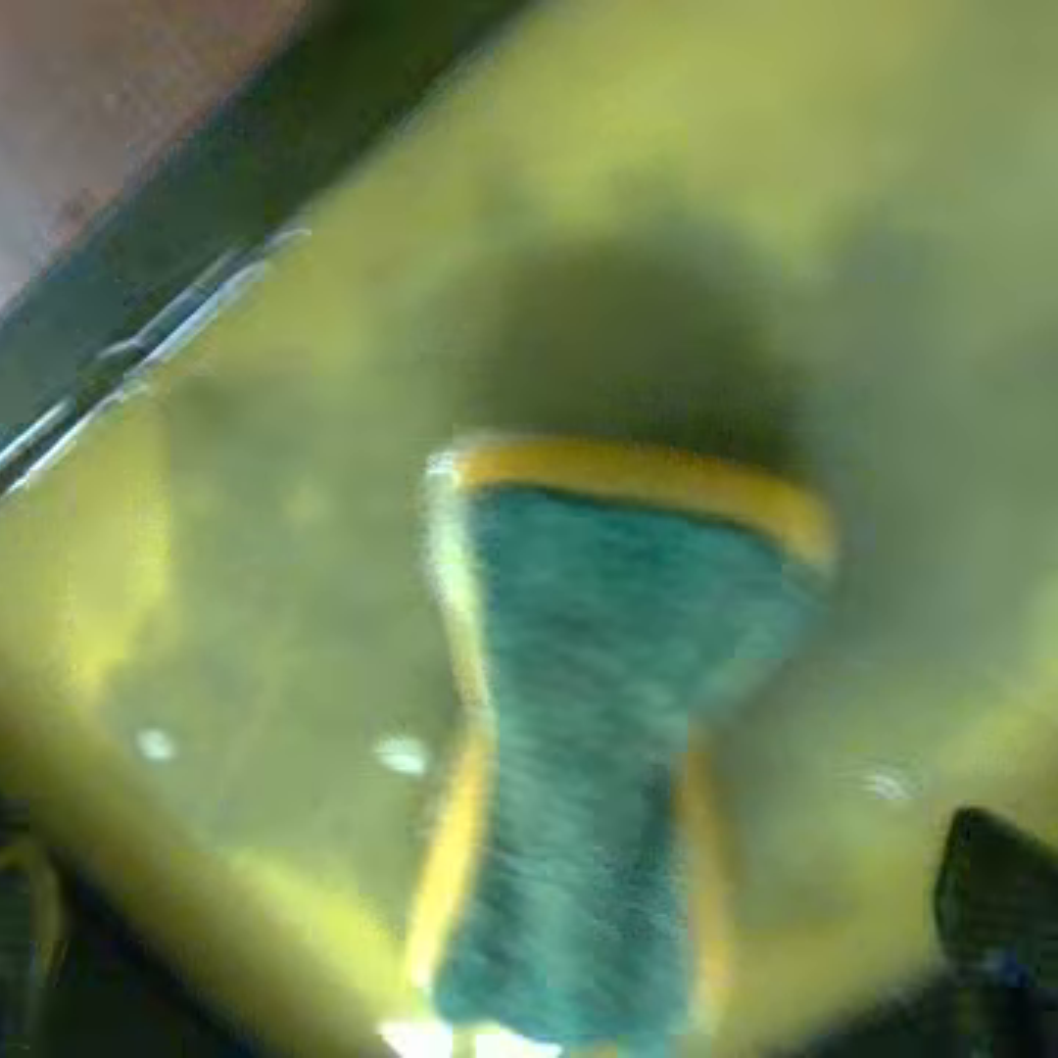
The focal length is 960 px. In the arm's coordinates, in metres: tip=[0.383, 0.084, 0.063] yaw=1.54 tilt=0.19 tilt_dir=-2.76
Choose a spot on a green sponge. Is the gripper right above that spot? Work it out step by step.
Green sponge: at (603, 706)
Going straight down, the gripper lands at: (517, 688)
Error right in the image ≈ 0.013 m
Error up in the image ≈ -0.002 m
Image right, in the arm's axes = (cos(yaw), sin(yaw)) = (cos(1.54), sin(1.54)) = (0.031, 1.000)
Image up, in the arm's axes = (-sin(yaw), cos(yaw)) = (-1.000, 0.031)
Move = error right * image right + error up * image up = 0.013 * (0.031, 1.000) + (-0.002) * (-1.000, 0.031) = (0.002, 0.013) m
Target = tip + move = (0.383, 0.084) + (0.002, 0.013) = (0.385, 0.097) m
Distance to move = sqrt(0.002^2 + 0.013^2) = 0.013 m
Lined up (within 0.02 m)? 0.013 < 0.02, so yes
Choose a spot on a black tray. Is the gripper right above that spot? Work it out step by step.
Black tray: at (1, 442)
Going straight down, the gripper lands at: (517, 688)
Error right in the image ≈ -0.080 m
Error up in the image ≈ 0.031 m
Image right, in the arm's axes = (cos(yaw), sin(yaw)) = (cos(1.54), sin(1.54)) = (0.031, 1.000)
Image up, in the arm's axes = (-sin(yaw), cos(yaw)) = (-1.000, 0.031)
Move = error right * image right + error up * image up = -0.080 * (0.031, 1.000) + 0.031 * (-1.000, 0.031) = (-0.033, -0.079) m
Target = tip + move = (0.383, 0.084) + (-0.033, -0.079) = (0.350, 0.005) m
Distance to move = sqrt((-0.033)^2 + (-0.079)^2) = 0.086 m
Lined up (within 0.02 m)? 0.086 >= 0.02, so no
